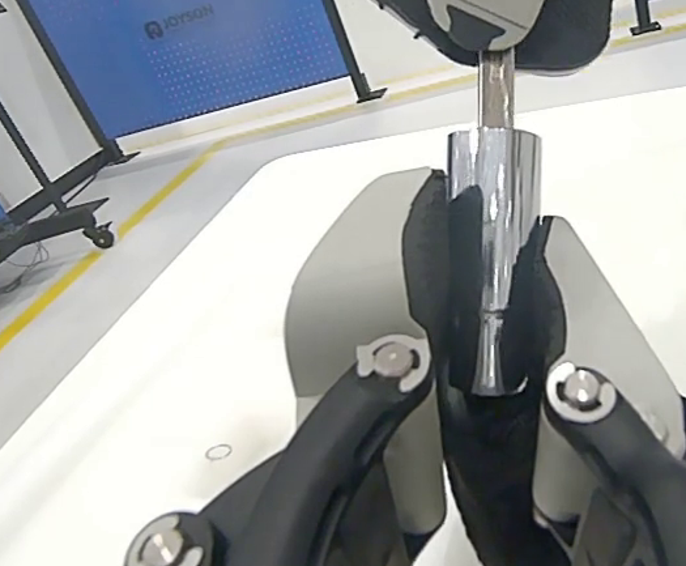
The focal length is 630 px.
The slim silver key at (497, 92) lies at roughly 0.12 m from the camera.
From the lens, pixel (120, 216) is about 2.92 m away.
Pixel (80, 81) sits 3.66 m from the camera.
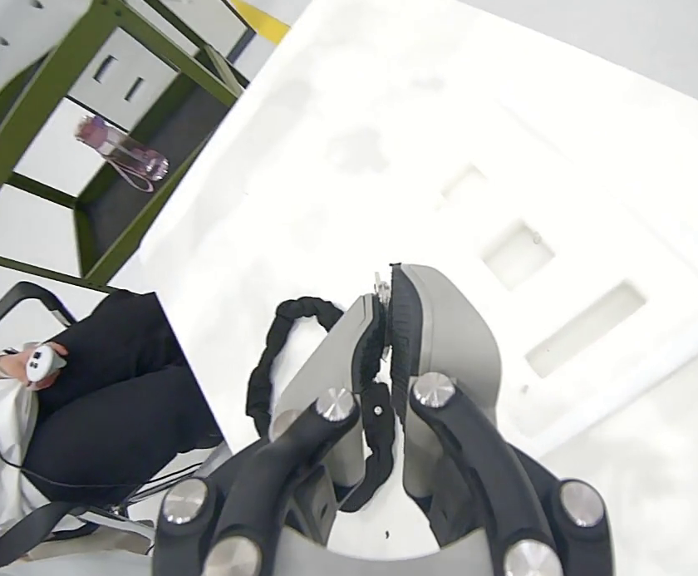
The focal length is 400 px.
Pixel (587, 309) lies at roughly 0.29 m from the camera.
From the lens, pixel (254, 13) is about 1.87 m away.
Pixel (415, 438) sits 0.09 m from the camera.
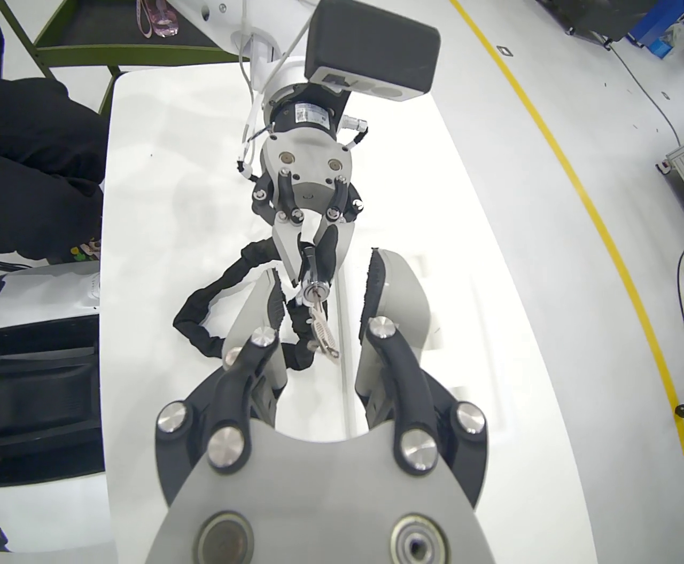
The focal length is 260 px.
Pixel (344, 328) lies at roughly 0.33 m from the camera.
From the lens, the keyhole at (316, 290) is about 0.18 m away.
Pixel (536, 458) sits 0.33 m from the camera.
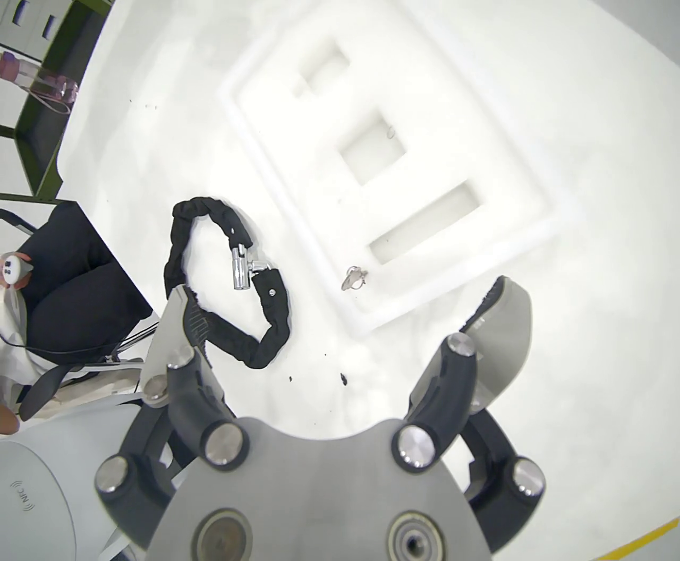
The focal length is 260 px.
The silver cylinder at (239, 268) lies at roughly 0.29 m from the camera.
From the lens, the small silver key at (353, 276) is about 0.24 m away.
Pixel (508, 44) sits 0.19 m from the camera.
